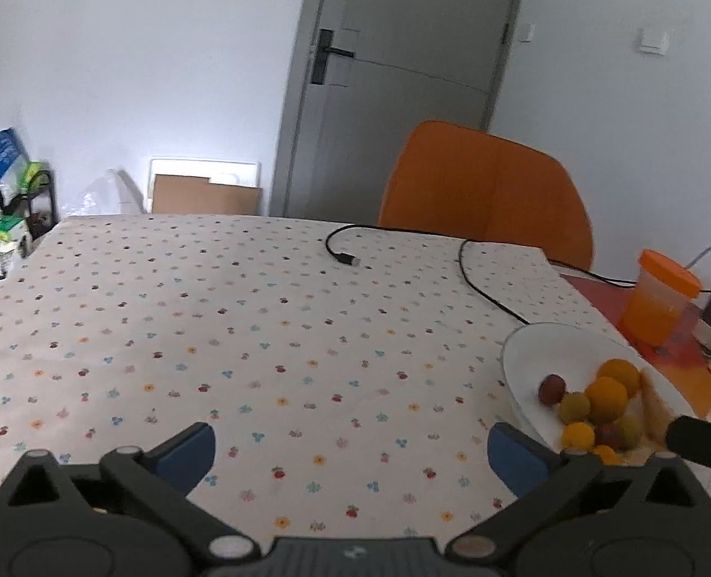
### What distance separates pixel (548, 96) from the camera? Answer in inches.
52.1

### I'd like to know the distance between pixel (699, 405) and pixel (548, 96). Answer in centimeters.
133.4

